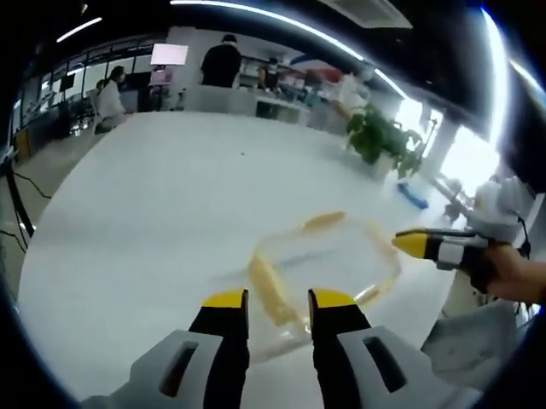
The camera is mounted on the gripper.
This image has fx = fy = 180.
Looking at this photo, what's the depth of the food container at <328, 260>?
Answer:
It's about 26.7cm away.
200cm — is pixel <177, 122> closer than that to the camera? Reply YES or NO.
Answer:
YES
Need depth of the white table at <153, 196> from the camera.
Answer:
Roughly 26.6cm from the viewpoint.
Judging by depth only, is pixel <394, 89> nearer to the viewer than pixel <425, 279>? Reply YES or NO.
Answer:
NO
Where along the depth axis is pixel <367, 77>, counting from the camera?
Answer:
It's roughly 118.6cm from the lens.
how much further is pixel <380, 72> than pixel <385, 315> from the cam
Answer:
About 305.6cm further away.
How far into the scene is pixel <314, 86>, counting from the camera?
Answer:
It's 341.2cm away.
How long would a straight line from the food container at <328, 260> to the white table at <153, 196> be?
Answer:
They're about 31.6cm apart.
